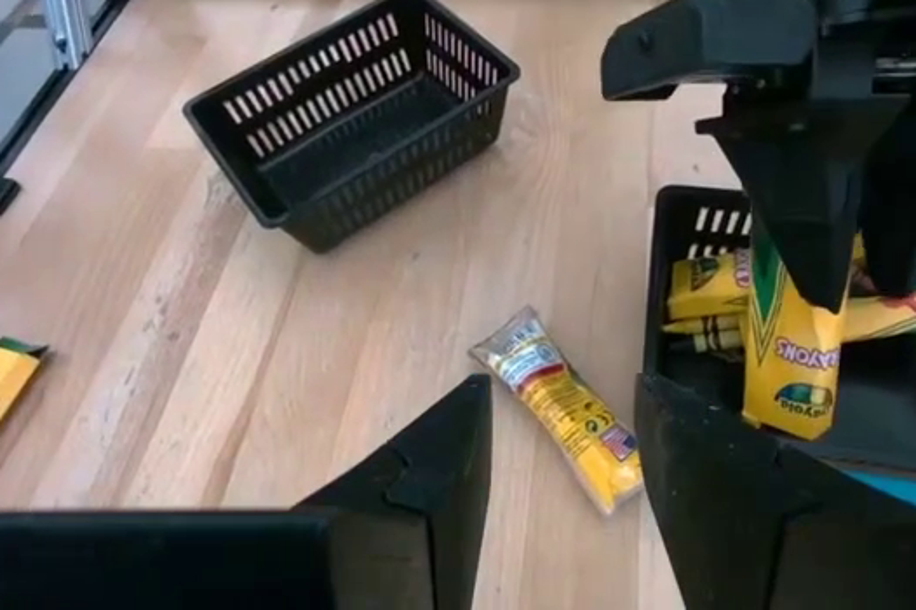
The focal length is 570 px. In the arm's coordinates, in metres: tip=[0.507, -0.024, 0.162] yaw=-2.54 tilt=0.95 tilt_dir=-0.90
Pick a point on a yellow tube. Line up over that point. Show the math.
Yellow tube: at (556, 410)
Going straight down, the gripper lands at: (567, 548)
Error right in the picture ≈ -0.002 m
Error up in the picture ≈ 0.049 m
Picture right, in the arm's axes = (cos(yaw), sin(yaw)) = (cos(-2.54), sin(-2.54)) = (-0.824, -0.566)
Picture up, in the arm's axes = (-sin(yaw), cos(yaw)) = (0.566, -0.824)
Move = error right * picture right + error up * picture up = -0.002 * (-0.824, -0.566) + 0.049 * (0.566, -0.824) = (0.029, -0.039) m
New position = tip + move = (0.507, -0.024) + (0.029, -0.039) = (0.536, -0.063) m
Distance to move = sqrt(0.029^2 + (-0.039)^2) = 0.049 m
Already lined up (within 0.02 m)? 0.049 >= 0.02, so no
